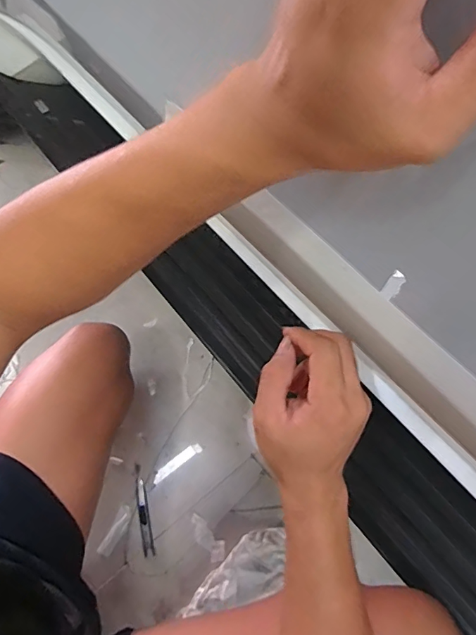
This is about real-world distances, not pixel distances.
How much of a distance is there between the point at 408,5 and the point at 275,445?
11.20 inches

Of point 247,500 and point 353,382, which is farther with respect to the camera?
point 247,500

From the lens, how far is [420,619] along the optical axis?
0.394 metres

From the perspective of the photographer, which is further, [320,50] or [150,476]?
[150,476]

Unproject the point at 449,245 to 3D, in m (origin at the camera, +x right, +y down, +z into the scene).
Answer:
(0.344, -0.117, 0.730)

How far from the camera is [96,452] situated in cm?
63.7

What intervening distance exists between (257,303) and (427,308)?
327 millimetres

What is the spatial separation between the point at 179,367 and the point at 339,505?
658 mm

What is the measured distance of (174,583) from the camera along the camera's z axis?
2.625 ft

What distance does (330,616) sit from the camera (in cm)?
32.3

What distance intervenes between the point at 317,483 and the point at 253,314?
0.294 m

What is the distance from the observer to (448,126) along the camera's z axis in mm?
151

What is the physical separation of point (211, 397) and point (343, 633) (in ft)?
2.124

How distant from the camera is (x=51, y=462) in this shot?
23.31 inches

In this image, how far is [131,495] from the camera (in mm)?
860

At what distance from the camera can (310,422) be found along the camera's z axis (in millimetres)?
319

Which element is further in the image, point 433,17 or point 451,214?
point 451,214

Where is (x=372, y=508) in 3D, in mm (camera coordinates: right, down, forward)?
(153, 218, 518)

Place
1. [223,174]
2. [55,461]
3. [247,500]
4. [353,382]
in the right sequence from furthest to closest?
[247,500] > [55,461] > [353,382] > [223,174]

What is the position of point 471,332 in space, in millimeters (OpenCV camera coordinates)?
(367, 24, 709)

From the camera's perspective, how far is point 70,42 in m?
0.839

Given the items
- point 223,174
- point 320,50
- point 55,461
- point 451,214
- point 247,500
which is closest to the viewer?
point 320,50

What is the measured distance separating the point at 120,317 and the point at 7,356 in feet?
2.407
